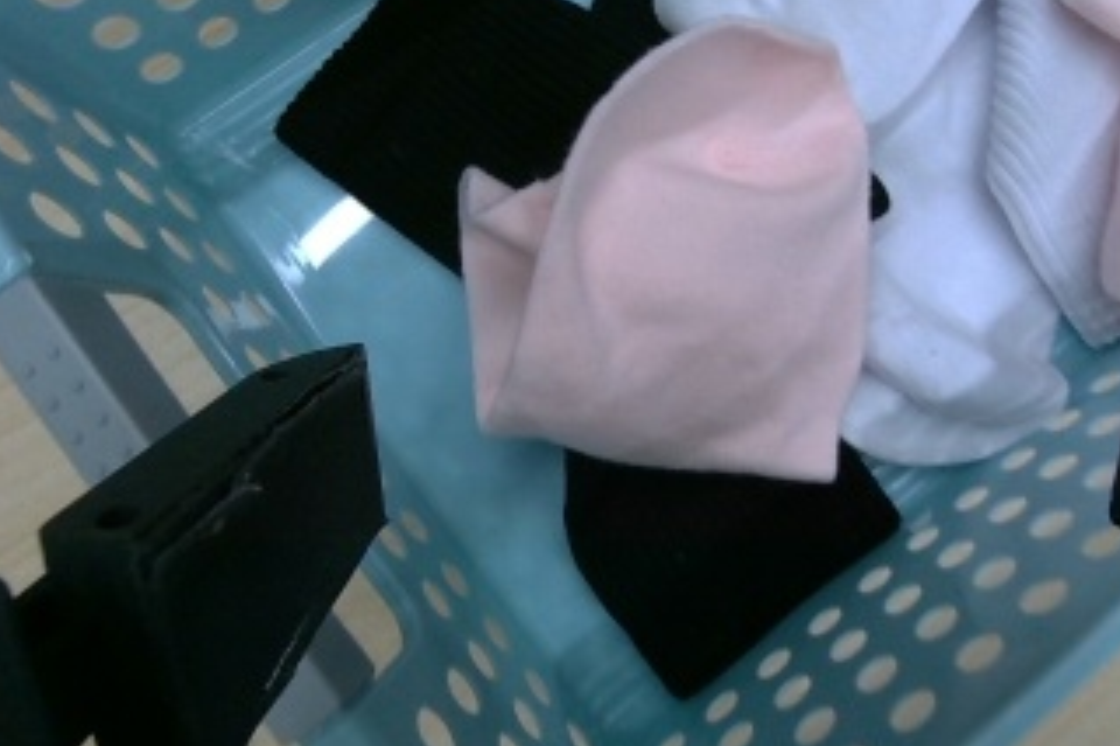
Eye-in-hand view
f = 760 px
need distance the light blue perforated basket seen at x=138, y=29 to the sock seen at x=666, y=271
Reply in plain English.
distance from the light blue perforated basket seen at x=138, y=29 to the sock seen at x=666, y=271 is roughly 4.9 inches
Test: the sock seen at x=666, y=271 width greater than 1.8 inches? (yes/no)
yes
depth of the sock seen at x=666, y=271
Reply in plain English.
The estimated depth of the sock seen at x=666, y=271 from the camera is 6.1 inches.
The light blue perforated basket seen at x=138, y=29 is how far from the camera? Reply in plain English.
From the lens, the light blue perforated basket seen at x=138, y=29 is about 6.3 inches away.
